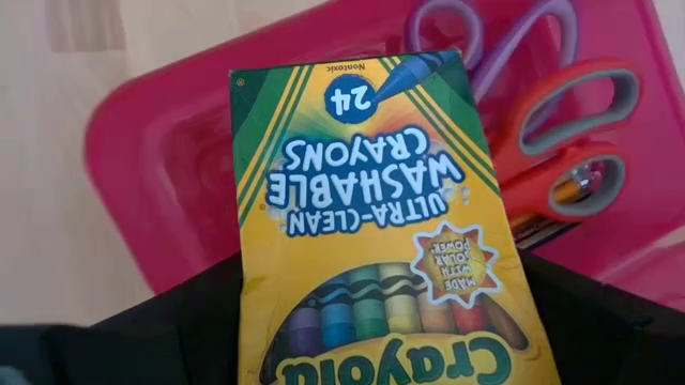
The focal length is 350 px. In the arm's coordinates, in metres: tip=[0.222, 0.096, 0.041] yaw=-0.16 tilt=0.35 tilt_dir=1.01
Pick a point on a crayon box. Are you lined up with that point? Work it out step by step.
Crayon box: pixel (375, 214)
Spot straight below the gripper: (378, 252)
Gap right in the image ~ -0.005 m
Gap up in the image ~ 0.014 m
Image right, in the arm's axes = (cos(yaw), sin(yaw)) = (cos(-0.16), sin(-0.16)) = (0.987, -0.159)
Image up, in the arm's axes = (-sin(yaw), cos(yaw)) = (0.159, 0.987)
Move = gap right * image right + gap up * image up = -0.005 * (0.987, -0.159) + 0.014 * (0.159, 0.987) = (-0.003, 0.015) m
Target = tip + move = (0.222, 0.096) + (-0.003, 0.015) = (0.219, 0.111) m
Length of the move = sqrt((-0.003)**2 + 0.015**2) = 0.015 m
Lined up (within 0.02 m)? 0.015 < 0.02, so yes
